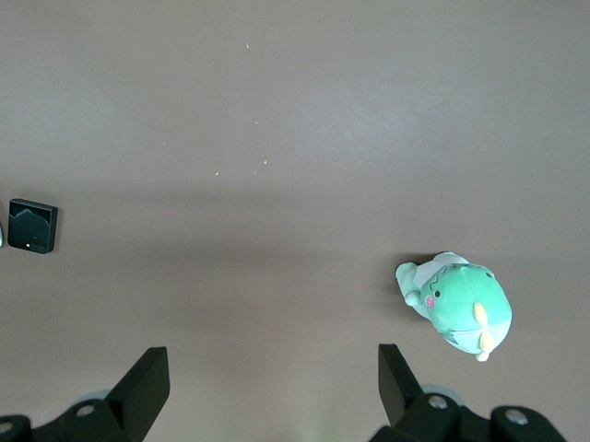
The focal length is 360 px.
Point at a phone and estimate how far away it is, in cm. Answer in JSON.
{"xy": [34, 225], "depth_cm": 59.8}
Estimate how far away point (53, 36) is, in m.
0.55
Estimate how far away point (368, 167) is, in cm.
57.2
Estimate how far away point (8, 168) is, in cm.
59.6
